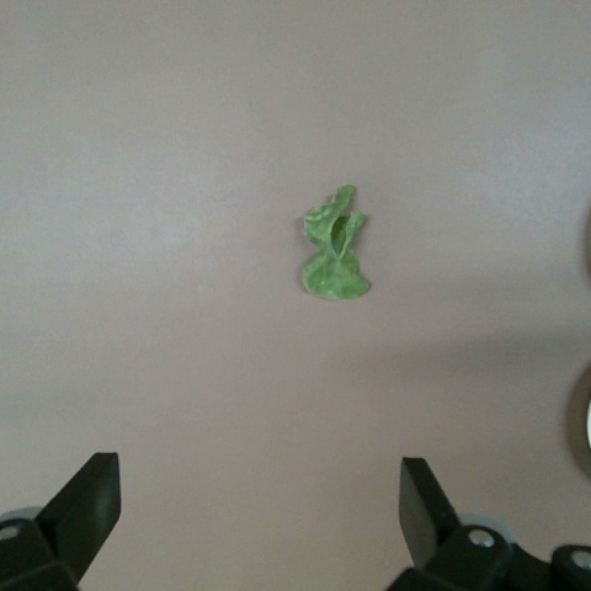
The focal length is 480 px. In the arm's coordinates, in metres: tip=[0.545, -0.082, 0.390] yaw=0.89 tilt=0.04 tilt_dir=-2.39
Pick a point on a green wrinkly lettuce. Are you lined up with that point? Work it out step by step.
Green wrinkly lettuce: pixel (335, 246)
Where the gripper would land: (297, 326)
Offset right in the image ≈ 0.044 m
Offset up in the image ≈ 0.090 m
Image right, in the arm's axes = (cos(yaw), sin(yaw)) = (cos(0.89), sin(0.89)) = (0.629, 0.777)
Image up, in the arm's axes = (-sin(yaw), cos(yaw)) = (-0.777, 0.629)
Move = offset right × image right + offset up × image up = 0.044 × (0.629, 0.777) + 0.090 × (-0.777, 0.629) = (-0.042, 0.091) m
Target = tip + move = (0.545, -0.082) + (-0.042, 0.091) = (0.503, 0.009) m
Length of the move = √((-0.042)² + 0.091²) = 0.100 m
Lined up (within 0.02 m)? 0.100 ≥ 0.02, so no
